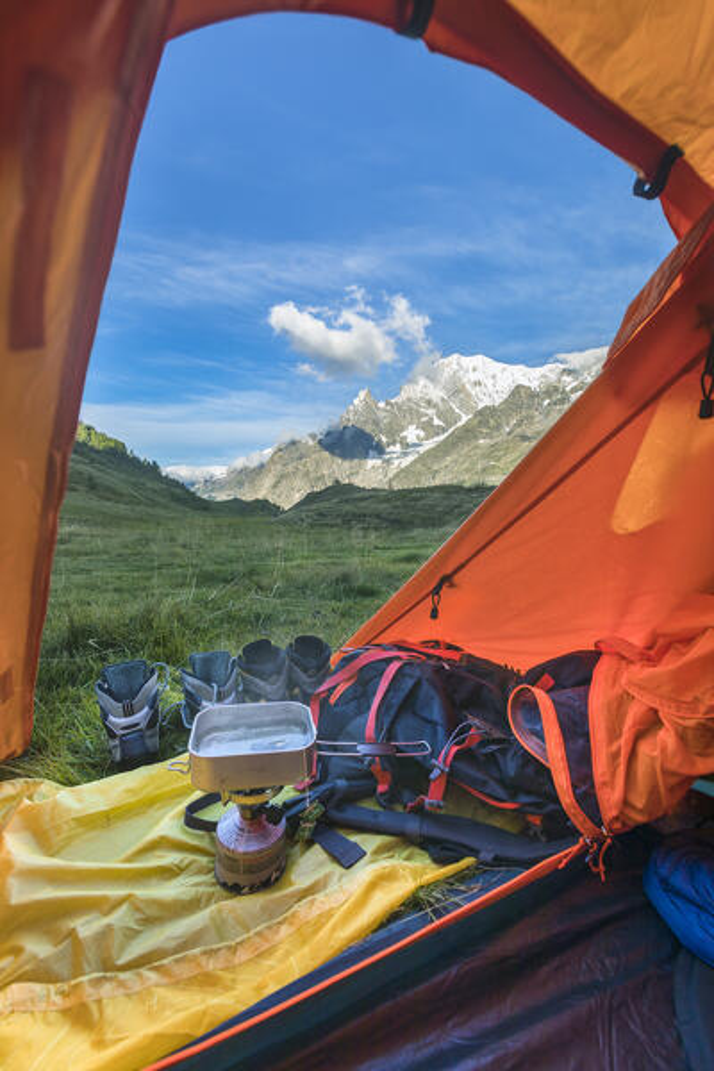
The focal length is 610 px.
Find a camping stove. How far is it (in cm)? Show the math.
Position in the image: (245, 780)
Opposite edges: (245, 891), (254, 704)
Size in pixels = √((254 − 245)² + (891 − 704)²) = 187 px
Actual size ≈ 24.6 cm
Distance = focal length × actual size ÷ size in pixels = 610 × 24.6 ÷ 187 = 80.2 cm
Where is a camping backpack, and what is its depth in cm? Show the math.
Position in the image: (431, 732)
Opposite edges: (320, 689), (552, 779)
Size in pixels = √((552 − 320)² + (779 − 689)²) = 249 px
Actual size ≈ 41.1 cm
Distance = focal length × actual size ÷ size in pixels = 610 × 41.1 ÷ 249 = 100.7 cm
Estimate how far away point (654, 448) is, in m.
0.961
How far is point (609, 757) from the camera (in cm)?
81.2
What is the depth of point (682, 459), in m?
0.960
